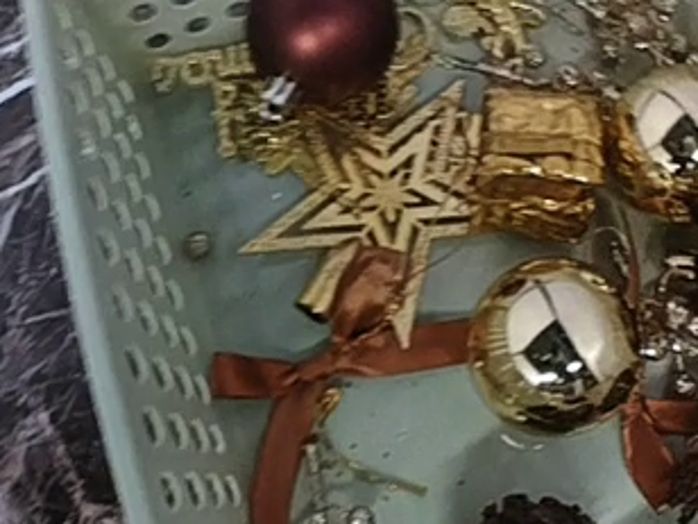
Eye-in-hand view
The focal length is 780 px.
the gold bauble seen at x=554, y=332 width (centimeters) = 4.4
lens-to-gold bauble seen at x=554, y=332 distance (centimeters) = 19.2
